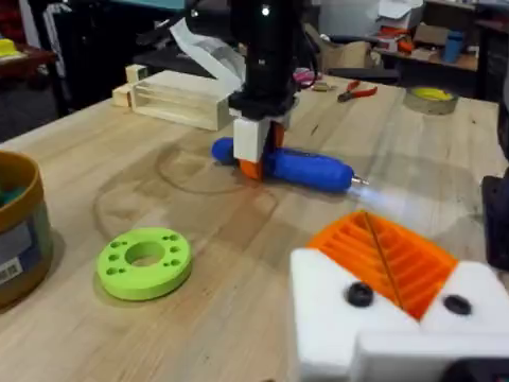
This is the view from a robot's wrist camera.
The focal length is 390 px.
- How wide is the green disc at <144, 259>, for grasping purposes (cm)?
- about 8.5 cm
